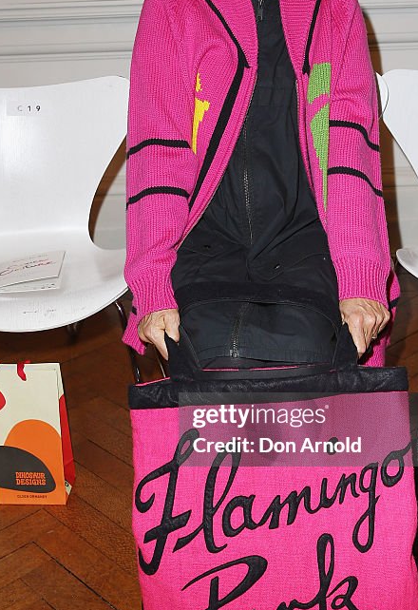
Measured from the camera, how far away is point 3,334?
2755 millimetres

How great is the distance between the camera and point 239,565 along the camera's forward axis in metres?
1.32

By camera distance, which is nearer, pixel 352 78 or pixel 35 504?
pixel 352 78

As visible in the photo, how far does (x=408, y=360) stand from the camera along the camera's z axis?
2490 mm

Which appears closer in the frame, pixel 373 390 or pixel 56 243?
pixel 373 390

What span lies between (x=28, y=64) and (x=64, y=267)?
3.54ft

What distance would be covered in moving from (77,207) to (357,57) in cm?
88

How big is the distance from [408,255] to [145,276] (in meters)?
0.74

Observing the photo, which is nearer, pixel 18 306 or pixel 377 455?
pixel 377 455

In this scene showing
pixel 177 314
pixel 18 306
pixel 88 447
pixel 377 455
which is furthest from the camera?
pixel 88 447

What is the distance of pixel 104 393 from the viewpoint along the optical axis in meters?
2.42

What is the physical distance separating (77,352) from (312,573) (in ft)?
4.86

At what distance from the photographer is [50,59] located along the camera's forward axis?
2.80 meters

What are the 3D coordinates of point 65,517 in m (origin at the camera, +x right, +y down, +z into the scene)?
(-0.32, 0.48, 1.94)

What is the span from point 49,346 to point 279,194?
1.26 meters

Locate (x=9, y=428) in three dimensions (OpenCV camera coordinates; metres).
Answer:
(-0.44, 0.27, 1.89)

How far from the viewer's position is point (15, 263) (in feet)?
6.78

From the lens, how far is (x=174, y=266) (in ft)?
5.38

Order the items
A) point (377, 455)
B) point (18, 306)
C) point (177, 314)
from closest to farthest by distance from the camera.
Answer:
1. point (377, 455)
2. point (177, 314)
3. point (18, 306)

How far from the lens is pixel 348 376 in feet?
4.29

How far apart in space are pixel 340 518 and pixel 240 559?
17 cm

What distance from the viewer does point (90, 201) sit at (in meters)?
2.24

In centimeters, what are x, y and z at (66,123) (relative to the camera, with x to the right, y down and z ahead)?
(-37, -47, 219)
